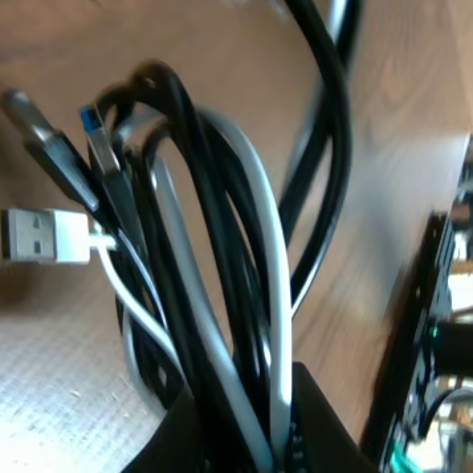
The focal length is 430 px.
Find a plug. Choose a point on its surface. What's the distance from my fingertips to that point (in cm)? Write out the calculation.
Where the fingertips would meet: pixel (248, 387), depth ≈ 9.5 cm
Plug: pixel (45, 236), depth ≈ 12.5 cm
Ahead = object depth - fingertip depth = 12.5 - 9.5 = 3.0 cm
Right of the fingertips ≈ -5.9 cm
Down from the fingertips ≈ -3.3 cm
Distance = sqrt(ahead^2 + right^2 + down^2) = sqrt(3.0^2 + (-5.9)^2 + (-3.3)^2) = 7.4 cm
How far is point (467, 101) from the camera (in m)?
0.831
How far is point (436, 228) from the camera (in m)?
0.583
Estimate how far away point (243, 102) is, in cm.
27.3
